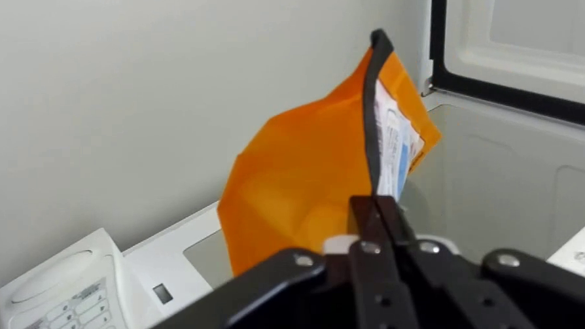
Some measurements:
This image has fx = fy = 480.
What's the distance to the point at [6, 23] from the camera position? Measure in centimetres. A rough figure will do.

The point at [6, 23] is at a depth of 33 cm.

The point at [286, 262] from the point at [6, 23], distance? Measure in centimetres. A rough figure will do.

The point at [286, 262] and the point at [6, 23] sit about 31 cm from each other.

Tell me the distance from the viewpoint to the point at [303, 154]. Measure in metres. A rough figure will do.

Looking through the camera, the point at [303, 154] is about 0.18 m away.

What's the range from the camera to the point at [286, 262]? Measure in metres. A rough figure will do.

From the lens, the point at [286, 262] is about 0.12 m away.

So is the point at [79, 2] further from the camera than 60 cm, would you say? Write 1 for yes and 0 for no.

0

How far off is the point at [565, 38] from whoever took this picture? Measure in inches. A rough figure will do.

In this image, the depth of the point at [565, 38] is roughly 18 in.

